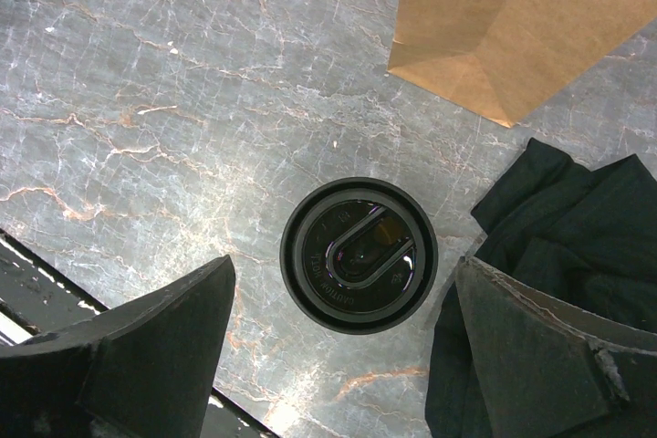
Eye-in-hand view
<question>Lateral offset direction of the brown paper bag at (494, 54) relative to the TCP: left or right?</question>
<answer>In the photo, the brown paper bag is found to the right of the gripper.</answer>
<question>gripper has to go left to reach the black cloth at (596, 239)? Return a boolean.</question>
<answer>False</answer>
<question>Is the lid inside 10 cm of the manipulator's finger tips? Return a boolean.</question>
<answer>True</answer>
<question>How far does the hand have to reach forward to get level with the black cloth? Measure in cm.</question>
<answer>The gripper's remaining advance to be level with the black cloth is 9.6 cm.</answer>
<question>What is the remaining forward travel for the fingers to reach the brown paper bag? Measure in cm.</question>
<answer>Only counting the approach direction, the brown paper bag is forward of the fingertip plane by 16.6 cm.</answer>
